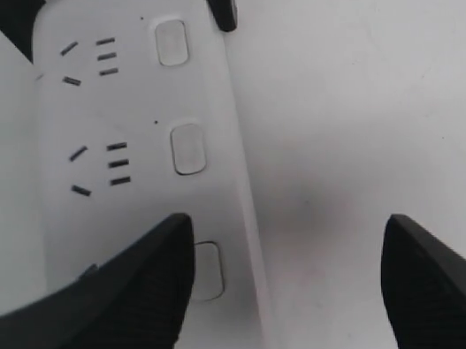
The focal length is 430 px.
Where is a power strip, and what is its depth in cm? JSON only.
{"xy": [142, 142], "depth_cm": 15.6}
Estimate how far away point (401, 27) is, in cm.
18.5
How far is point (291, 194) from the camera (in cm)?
17.4
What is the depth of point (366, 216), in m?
0.169
